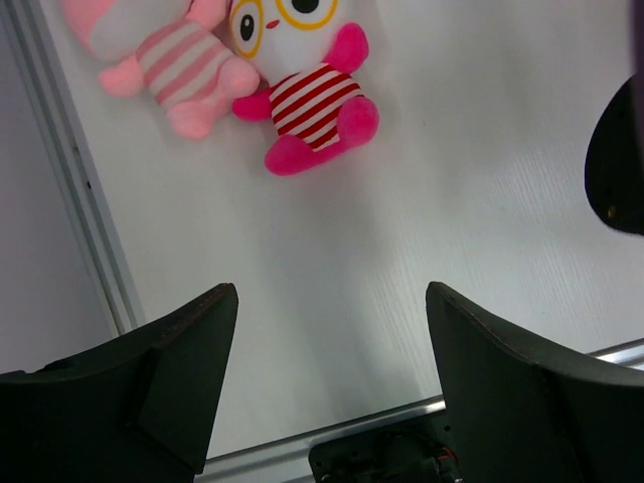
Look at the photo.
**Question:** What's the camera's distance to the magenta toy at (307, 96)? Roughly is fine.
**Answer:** 34 cm

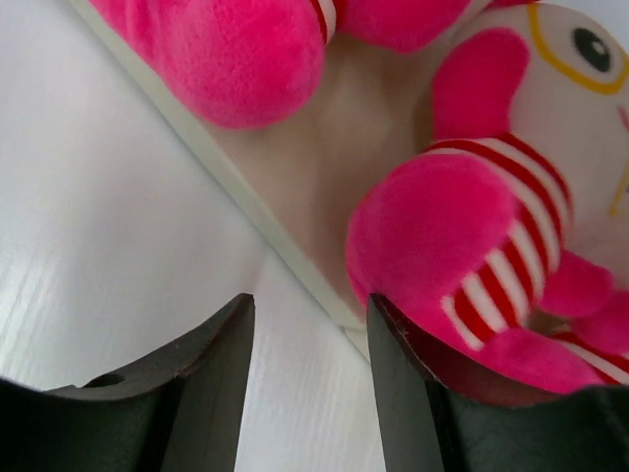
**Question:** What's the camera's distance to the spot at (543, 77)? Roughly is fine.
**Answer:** 15 cm

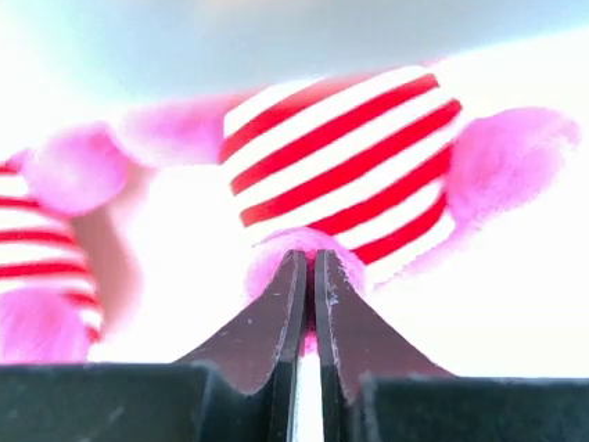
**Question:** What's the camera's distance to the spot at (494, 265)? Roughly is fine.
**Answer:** 20 cm

